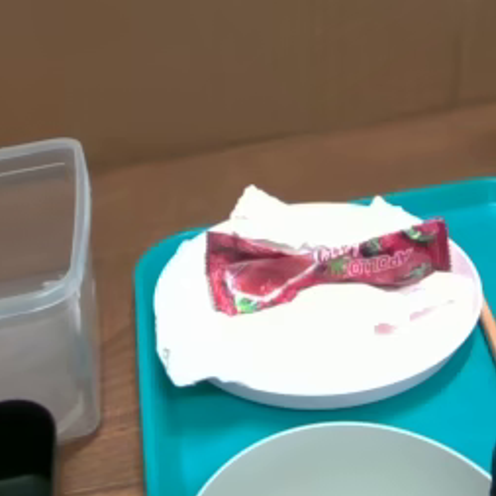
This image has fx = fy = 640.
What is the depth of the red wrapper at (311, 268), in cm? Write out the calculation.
Real span ≈ 13.4 cm
Opposite edges: (209, 274), (449, 261)
Apparent span = sqrt((449 - 209)^2 + (274 - 261)^2) = 240 px
Distance from the camera = focal length * real span / apparent span = 640 * 13.4 / 240 = 35.7 cm
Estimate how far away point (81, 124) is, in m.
0.608
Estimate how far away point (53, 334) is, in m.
0.279
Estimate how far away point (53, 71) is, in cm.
58.0
